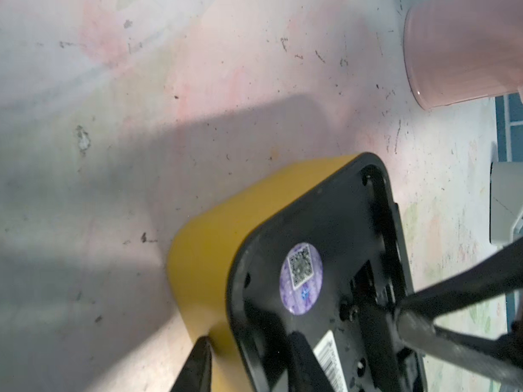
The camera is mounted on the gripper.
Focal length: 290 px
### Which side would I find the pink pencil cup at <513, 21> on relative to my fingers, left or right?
Going by the photo, right.

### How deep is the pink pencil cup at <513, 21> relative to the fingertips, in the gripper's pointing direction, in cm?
That'd be 15.1 centimetres.

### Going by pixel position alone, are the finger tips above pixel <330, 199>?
No.

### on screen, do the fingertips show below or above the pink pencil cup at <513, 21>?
In the photo, the fingertips are below the pink pencil cup at <513, 21>.

